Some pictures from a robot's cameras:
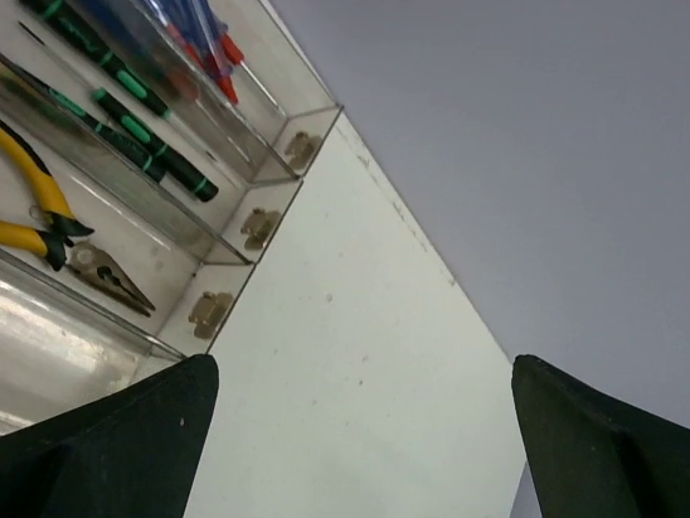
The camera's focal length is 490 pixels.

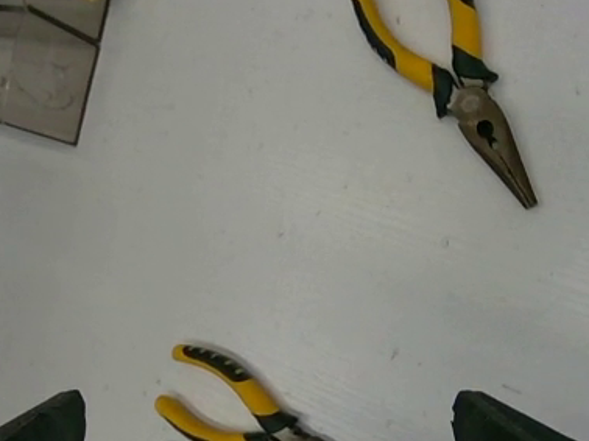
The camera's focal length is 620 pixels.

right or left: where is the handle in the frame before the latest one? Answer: left
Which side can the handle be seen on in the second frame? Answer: right
